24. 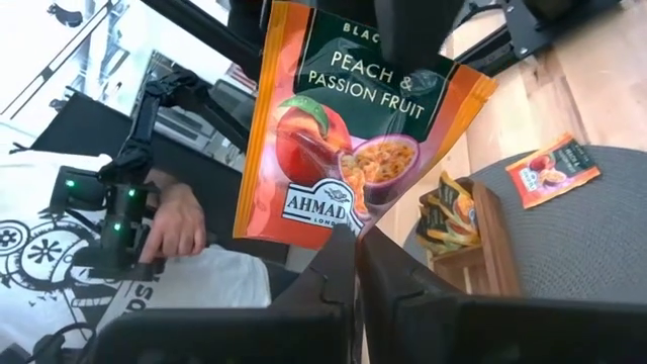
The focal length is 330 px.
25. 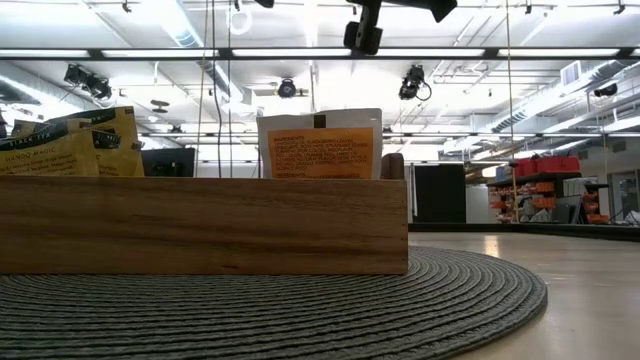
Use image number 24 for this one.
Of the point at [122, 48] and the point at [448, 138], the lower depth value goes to the point at [448, 138].
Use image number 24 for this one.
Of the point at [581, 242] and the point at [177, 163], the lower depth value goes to the point at [581, 242].
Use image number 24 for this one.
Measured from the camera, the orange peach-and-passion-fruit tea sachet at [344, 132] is 0.10 m away.
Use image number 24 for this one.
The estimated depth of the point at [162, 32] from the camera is 3.69 m.
